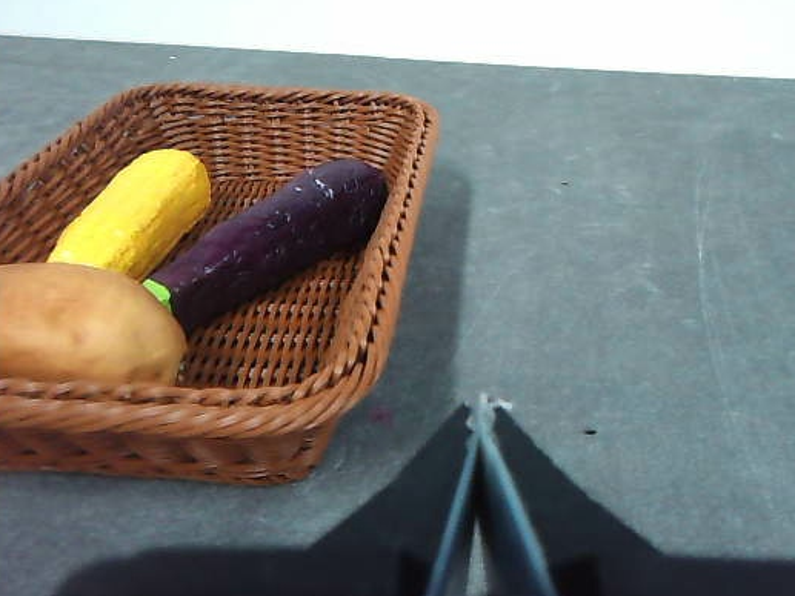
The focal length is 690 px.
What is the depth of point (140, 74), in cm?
64.1
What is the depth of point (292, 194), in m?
0.345
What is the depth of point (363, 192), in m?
0.372
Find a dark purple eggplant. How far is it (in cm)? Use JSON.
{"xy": [268, 241], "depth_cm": 32.8}
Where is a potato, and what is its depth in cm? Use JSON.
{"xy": [76, 324], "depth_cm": 23.3}
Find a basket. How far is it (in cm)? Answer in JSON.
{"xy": [345, 357], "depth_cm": 22.6}
